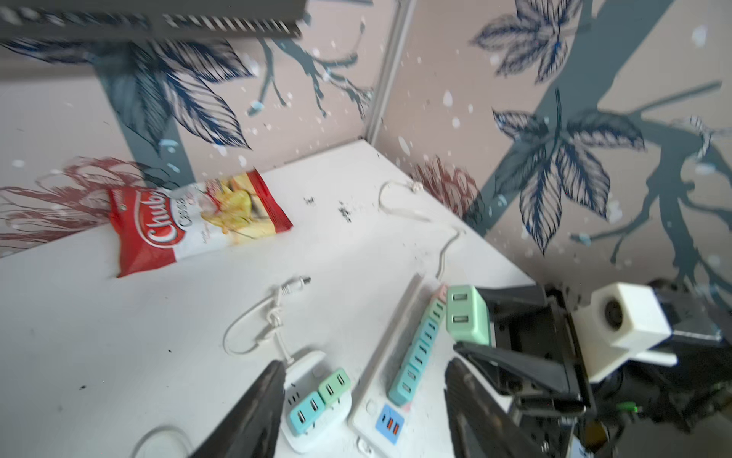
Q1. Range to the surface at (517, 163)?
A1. 63 cm

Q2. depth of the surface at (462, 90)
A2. 66 cm

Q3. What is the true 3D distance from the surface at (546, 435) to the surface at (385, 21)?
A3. 91 cm

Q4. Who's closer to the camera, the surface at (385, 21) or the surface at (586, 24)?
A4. the surface at (586, 24)

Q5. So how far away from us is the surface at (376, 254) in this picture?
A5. 59 cm

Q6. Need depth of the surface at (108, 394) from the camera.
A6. 33 cm

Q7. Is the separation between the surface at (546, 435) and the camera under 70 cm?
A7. yes

